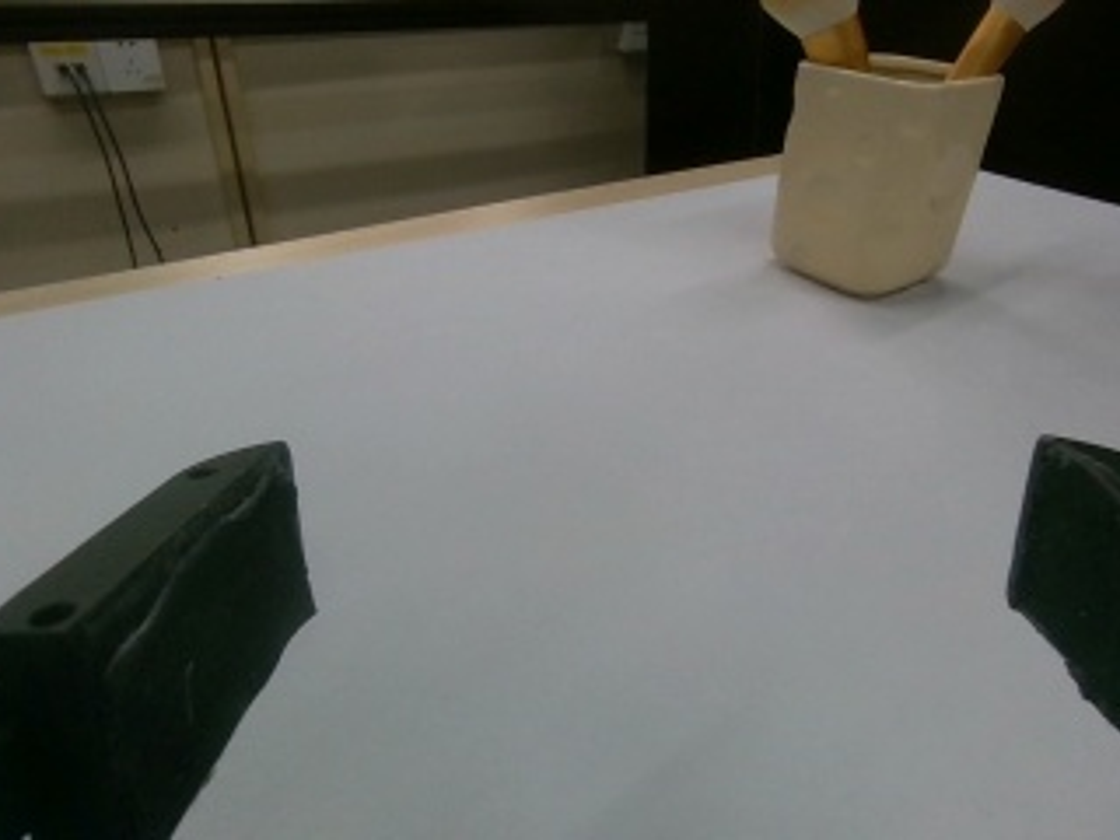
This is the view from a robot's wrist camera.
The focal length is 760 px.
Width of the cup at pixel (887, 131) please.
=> 9.5 cm
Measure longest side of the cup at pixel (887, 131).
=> 13.6 cm
